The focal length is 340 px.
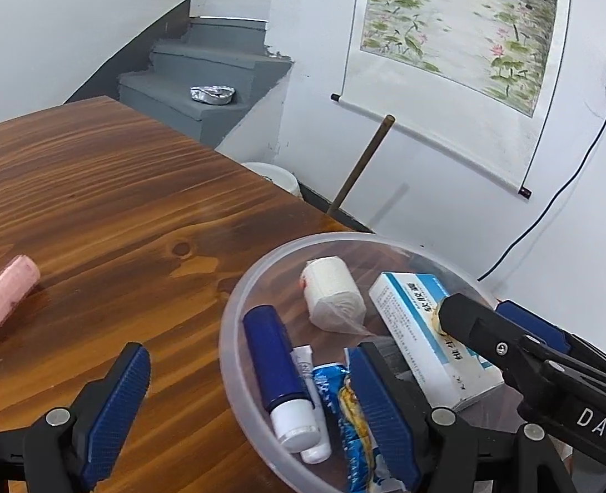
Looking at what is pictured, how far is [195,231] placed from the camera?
304 mm

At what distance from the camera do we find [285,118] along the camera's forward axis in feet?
4.790

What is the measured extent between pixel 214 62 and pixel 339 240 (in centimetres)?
140.9

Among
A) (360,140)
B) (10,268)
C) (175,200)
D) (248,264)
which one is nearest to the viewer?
(10,268)

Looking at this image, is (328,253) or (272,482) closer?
(272,482)

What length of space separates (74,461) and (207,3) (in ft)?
7.166

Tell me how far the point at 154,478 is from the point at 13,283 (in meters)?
0.167

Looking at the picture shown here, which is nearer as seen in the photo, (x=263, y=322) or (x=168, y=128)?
(x=263, y=322)

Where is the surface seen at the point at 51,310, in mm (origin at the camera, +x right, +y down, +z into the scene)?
(-179, 45, 196)

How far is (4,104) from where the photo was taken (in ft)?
3.704

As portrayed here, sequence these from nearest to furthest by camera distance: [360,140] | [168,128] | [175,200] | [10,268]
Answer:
[10,268], [175,200], [168,128], [360,140]

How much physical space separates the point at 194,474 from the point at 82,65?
1991mm

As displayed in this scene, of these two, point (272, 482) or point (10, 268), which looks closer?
point (272, 482)

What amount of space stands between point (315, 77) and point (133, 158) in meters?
1.077

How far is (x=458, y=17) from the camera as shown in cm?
81.0

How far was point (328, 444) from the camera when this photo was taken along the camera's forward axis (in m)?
0.157

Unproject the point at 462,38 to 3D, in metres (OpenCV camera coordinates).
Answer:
(0.519, -0.632, 0.834)

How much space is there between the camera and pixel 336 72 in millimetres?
1194

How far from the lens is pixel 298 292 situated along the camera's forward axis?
258 mm

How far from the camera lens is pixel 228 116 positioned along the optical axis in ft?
4.171

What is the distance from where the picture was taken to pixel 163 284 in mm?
243

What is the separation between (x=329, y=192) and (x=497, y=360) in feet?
4.401

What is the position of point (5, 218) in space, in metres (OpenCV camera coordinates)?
(-0.308, -0.034, 0.259)
